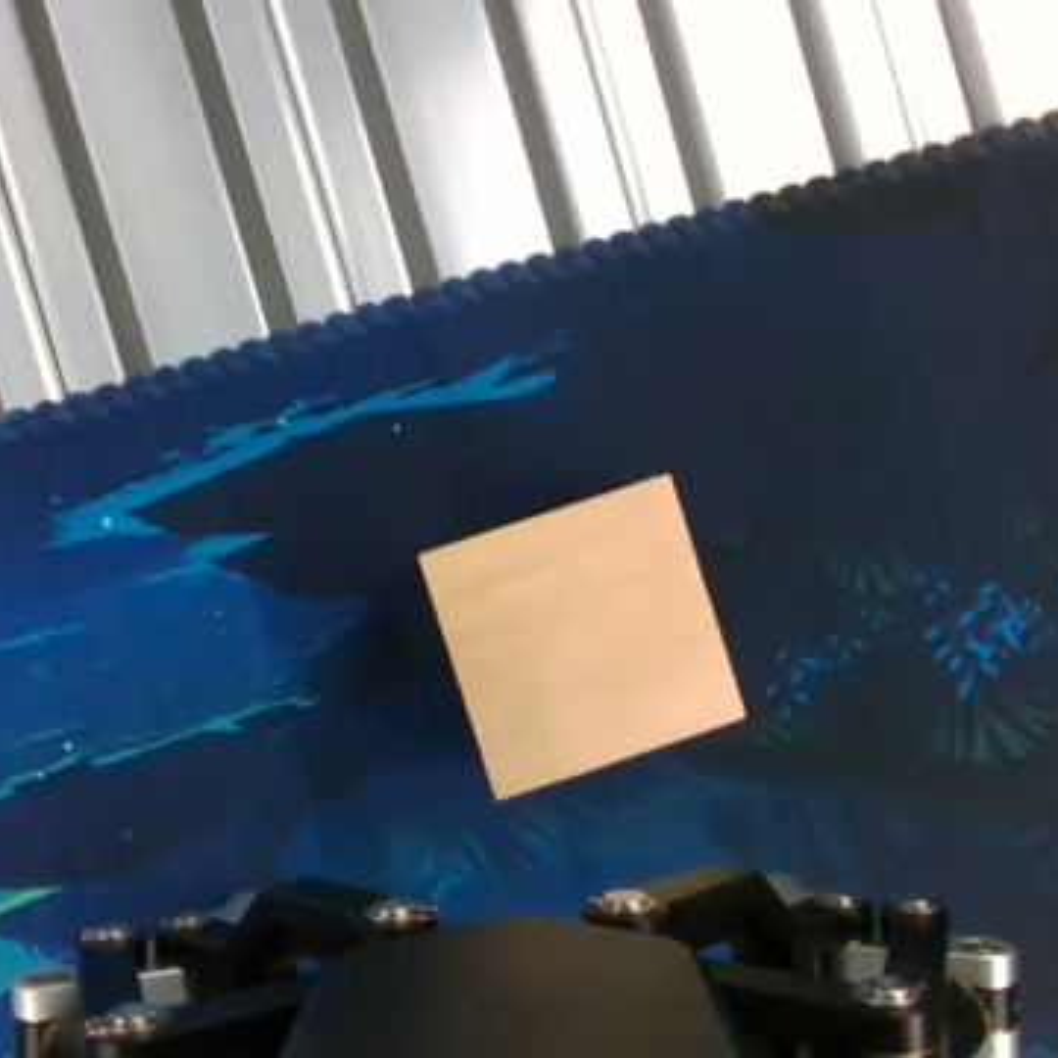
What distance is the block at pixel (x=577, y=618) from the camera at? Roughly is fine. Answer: About 30cm.
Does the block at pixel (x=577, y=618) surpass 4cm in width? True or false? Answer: True.
